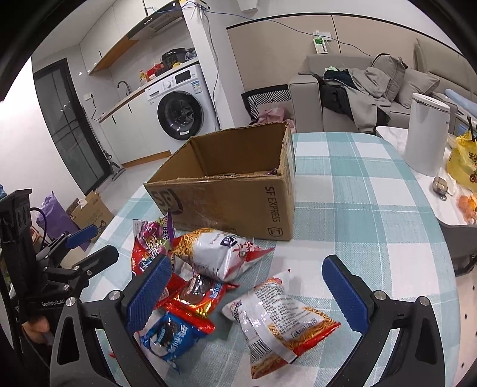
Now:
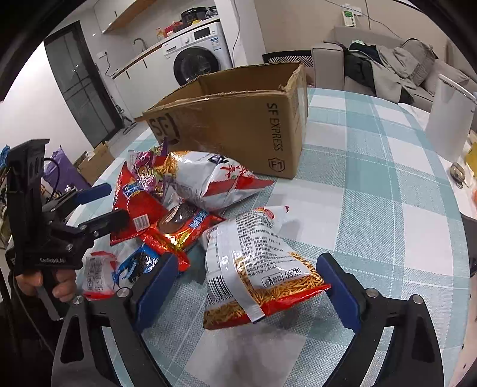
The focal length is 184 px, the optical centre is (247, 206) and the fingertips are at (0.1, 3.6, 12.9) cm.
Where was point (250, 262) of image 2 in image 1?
[280, 325]
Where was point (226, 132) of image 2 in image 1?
[228, 208]
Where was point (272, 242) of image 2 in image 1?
[290, 305]
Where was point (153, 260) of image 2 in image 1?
[181, 327]
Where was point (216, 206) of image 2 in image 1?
[231, 278]
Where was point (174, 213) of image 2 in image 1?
[192, 285]
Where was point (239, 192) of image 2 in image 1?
[248, 263]
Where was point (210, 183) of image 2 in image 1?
[227, 266]
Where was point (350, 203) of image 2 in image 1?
[341, 255]
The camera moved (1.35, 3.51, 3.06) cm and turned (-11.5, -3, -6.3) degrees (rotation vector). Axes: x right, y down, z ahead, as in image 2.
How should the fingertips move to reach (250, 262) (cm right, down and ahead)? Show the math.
Same point in image 1: (280, 325)
Lens distortion: too large to triangulate
Estimated depth: about 9.9 cm
Right of the camera = (x - centre x) * depth / focal length = (250 - 247) * 9.9 / 184 = 0.2 cm
Down from the camera = (y - centre y) * depth / focal length = (262 - 206) * 9.9 / 184 = 3.0 cm
From the fingertips = (right, down, depth) - fingertips = (0.2, 3.0, 9.9) - (0.1, 3.6, 12.9) = (0.1, -0.6, -3.0) cm
Between the fingers? maybe
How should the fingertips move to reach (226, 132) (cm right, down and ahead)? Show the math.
Same point in image 1: (228, 208)
Lens distortion: too large to triangulate
Estimated depth: about 17.8 cm
Right of the camera: about -2.2 cm
Down from the camera: about -7.6 cm
From the fingertips = (right, down, depth) - fingertips = (-2.2, -7.6, 17.8) - (0.1, 3.6, 12.9) = (-2.3, -11.2, 4.9) cm
Between the fingers? no
